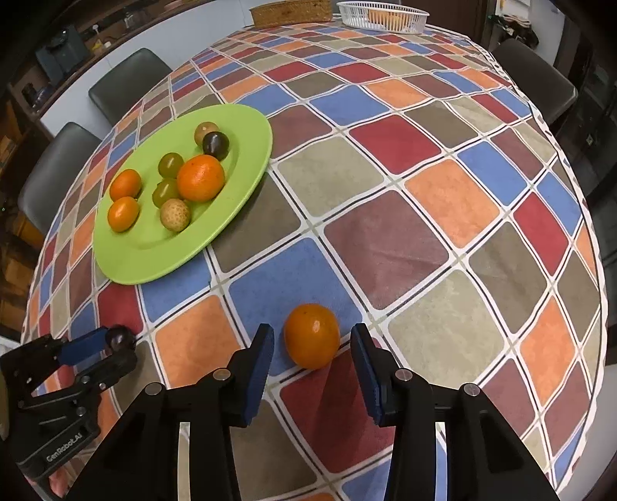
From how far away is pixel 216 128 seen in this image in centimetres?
19.5

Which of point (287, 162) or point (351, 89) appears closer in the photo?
point (287, 162)

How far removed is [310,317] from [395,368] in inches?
1.96

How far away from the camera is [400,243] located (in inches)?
5.99

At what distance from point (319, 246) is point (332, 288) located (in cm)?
3.0

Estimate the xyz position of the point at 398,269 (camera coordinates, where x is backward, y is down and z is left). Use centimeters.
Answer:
(-14.6, 0.2, -5.6)

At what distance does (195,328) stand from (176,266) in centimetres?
4.5

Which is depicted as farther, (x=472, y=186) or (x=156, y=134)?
(x=156, y=134)

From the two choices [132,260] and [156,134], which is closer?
[132,260]

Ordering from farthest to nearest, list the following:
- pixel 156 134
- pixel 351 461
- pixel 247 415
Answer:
pixel 156 134
pixel 351 461
pixel 247 415

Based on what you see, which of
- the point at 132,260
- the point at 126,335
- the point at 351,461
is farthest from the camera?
the point at 132,260

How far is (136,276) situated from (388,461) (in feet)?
0.717

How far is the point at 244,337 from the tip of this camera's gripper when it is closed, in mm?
47

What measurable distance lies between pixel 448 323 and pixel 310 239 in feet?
0.352

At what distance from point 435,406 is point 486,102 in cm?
38.5

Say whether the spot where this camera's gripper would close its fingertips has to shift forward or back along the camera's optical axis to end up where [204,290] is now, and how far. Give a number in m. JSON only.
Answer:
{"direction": "forward", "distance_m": 0.028}

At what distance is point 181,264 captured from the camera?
14.5 centimetres

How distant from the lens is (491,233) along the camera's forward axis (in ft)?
0.479

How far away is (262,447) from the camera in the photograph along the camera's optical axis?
11.5 cm

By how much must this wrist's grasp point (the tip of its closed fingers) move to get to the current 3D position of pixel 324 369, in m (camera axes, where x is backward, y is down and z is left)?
(-0.001, 0.024, -0.006)

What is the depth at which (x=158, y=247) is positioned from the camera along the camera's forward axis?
6.38 inches

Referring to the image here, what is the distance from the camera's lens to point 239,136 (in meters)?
0.195

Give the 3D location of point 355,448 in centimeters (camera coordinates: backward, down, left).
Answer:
(-10.9, 10.9, -2.6)

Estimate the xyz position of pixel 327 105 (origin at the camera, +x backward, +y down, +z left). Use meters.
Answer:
(-0.219, -0.176, -0.017)

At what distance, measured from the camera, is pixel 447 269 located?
5.57 inches

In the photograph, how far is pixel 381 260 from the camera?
0.491 feet

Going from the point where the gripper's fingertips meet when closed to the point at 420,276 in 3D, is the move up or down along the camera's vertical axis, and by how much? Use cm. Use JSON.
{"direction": "up", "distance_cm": 2.9}
